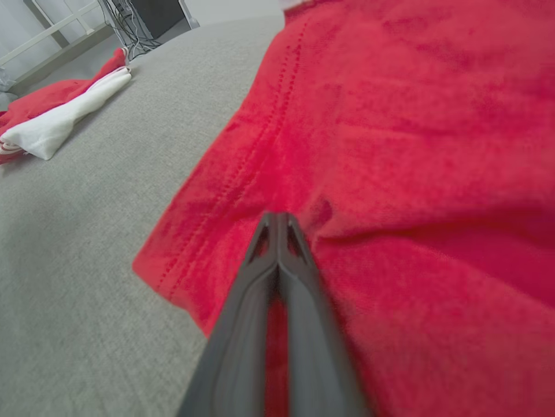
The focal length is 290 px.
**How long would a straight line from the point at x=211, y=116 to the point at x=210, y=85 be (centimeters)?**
They're about 5.3 centimeters apart.

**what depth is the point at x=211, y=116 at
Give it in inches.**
Depth: 7.5 inches.

